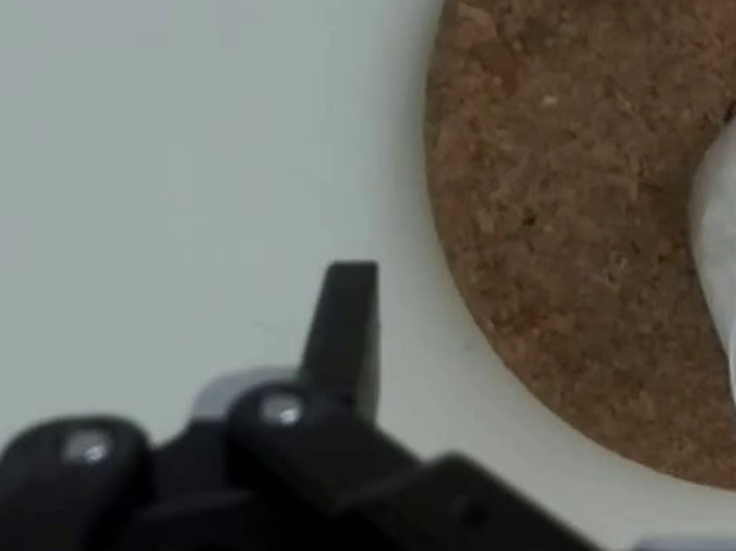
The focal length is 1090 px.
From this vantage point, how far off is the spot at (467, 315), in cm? 26.0cm.
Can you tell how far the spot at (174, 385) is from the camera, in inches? 10.7in.
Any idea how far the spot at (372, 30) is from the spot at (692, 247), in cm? 8.3cm.
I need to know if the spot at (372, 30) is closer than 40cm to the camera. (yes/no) Yes.
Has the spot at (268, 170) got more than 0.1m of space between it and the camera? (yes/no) Yes.
